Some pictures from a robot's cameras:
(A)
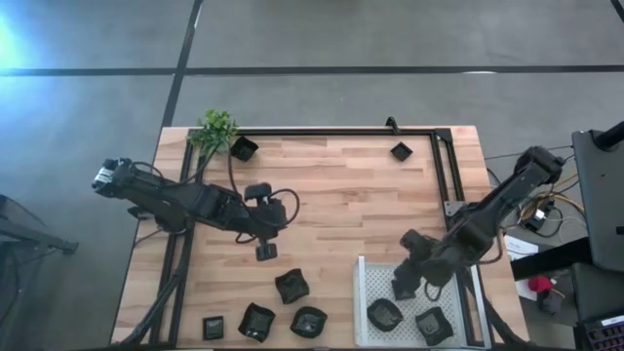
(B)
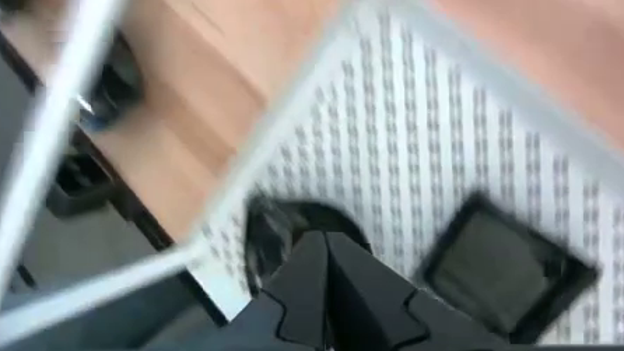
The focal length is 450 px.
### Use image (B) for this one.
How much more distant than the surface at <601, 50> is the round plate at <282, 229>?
Around 5.3 cm.

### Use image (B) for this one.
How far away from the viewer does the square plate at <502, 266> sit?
Around 22.2 cm.

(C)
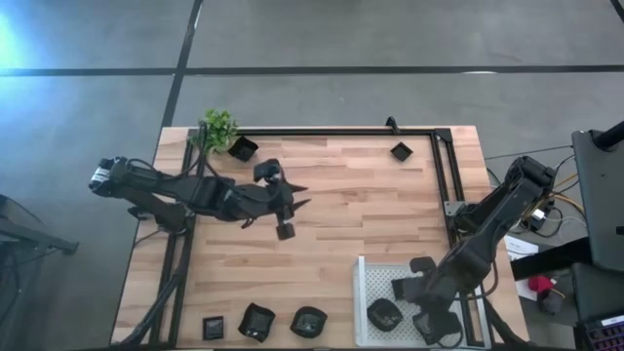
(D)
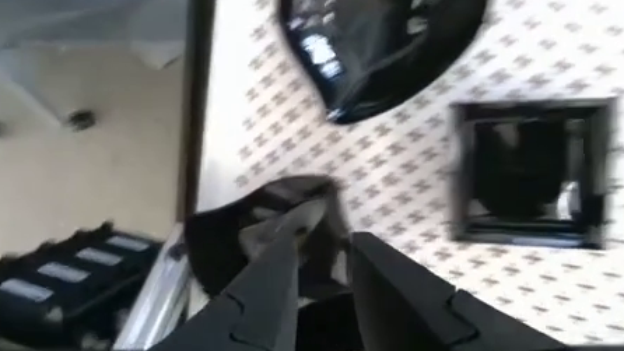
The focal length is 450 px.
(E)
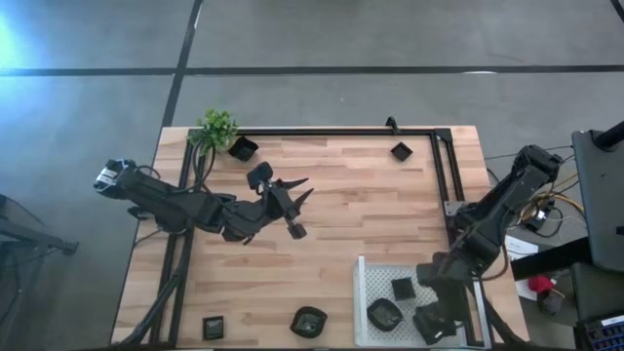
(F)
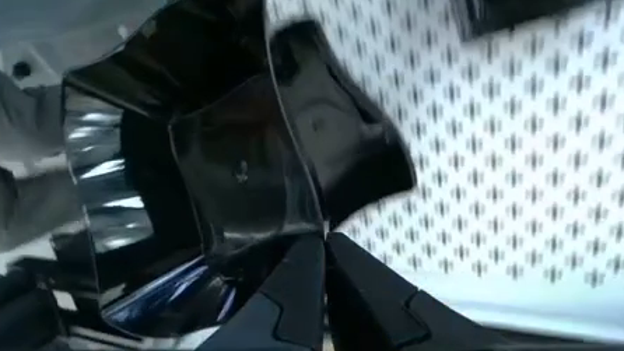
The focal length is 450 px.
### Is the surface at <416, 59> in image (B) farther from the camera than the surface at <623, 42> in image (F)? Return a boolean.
True

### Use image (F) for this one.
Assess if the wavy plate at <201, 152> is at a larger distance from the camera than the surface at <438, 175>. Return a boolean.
False

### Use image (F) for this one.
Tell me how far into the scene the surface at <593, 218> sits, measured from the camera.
Around 19.7 cm.

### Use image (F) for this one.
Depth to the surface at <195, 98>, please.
Around 15.3 cm.

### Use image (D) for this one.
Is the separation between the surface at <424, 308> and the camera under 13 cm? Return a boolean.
True

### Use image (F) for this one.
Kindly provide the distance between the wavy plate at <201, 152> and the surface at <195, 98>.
Around 1.9 cm.

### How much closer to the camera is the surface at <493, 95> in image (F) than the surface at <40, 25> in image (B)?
19.8 cm.

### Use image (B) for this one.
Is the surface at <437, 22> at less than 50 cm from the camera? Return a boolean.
True

